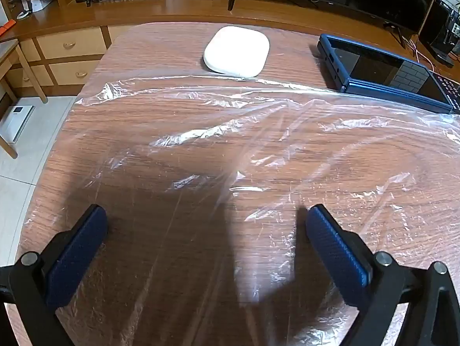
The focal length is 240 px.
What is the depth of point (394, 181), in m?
0.121
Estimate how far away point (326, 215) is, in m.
0.093
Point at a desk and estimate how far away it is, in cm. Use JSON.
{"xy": [169, 44], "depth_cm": 19.8}
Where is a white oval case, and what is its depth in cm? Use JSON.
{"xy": [236, 52], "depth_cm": 16.6}
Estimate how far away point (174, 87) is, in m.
0.165
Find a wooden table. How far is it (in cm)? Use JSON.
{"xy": [146, 52], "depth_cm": 19.1}
